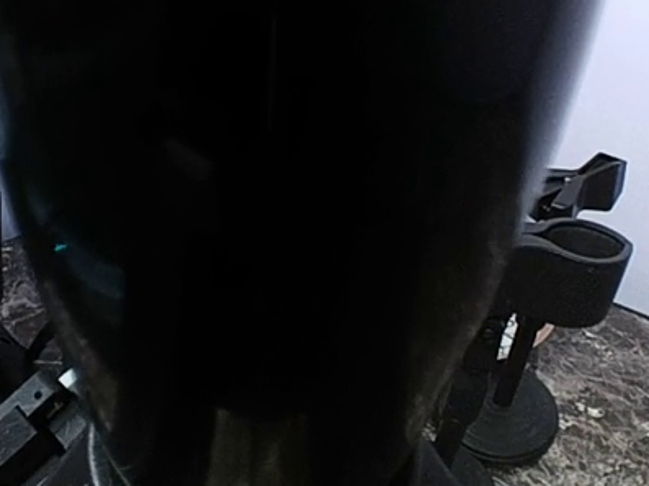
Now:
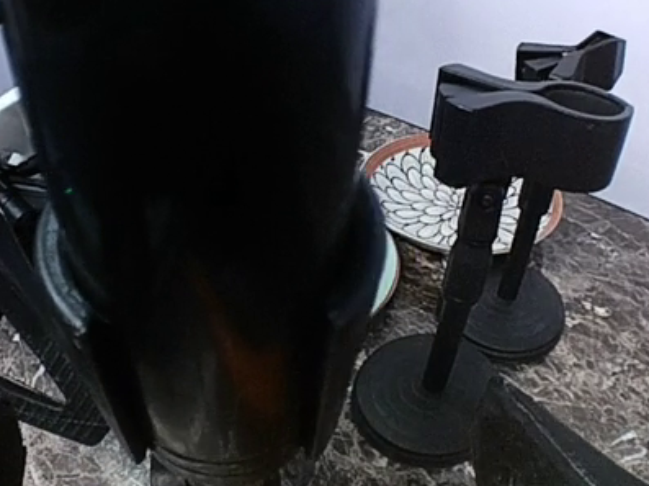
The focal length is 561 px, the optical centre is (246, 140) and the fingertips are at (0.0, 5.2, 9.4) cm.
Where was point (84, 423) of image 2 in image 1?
out of view
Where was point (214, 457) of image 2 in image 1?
out of view
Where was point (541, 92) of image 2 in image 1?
[545, 233]
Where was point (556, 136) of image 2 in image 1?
[558, 279]
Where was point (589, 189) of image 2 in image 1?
[586, 323]
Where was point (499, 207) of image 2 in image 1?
[499, 336]
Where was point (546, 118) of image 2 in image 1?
[549, 262]
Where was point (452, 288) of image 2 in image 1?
[450, 410]
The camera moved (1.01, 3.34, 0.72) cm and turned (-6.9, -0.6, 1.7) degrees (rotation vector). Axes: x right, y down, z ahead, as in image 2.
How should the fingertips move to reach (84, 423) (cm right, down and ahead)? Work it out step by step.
In image 1: out of view, so can't triangulate
Estimated depth ≈ 15.0 cm
Right of the camera ≈ -4.9 cm
Down from the camera ≈ 8.5 cm
From the fingertips = (right, down, depth) − fingertips = (-4.9, 8.5, 15.0) − (0.0, 5.2, 9.4) = (-4.9, 3.3, 5.6) cm
Between the fingers? no
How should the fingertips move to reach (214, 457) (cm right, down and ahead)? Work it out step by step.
In image 1: out of view, so can't triangulate
Estimated depth ≈ 8.2 cm
Right of the camera ≈ -0.5 cm
Down from the camera ≈ 5.2 cm
From the fingertips = (right, down, depth) − fingertips = (-0.5, 5.2, 8.2) − (0.0, 5.2, 9.4) = (-0.5, 0.0, -1.2) cm
Between the fingers? yes
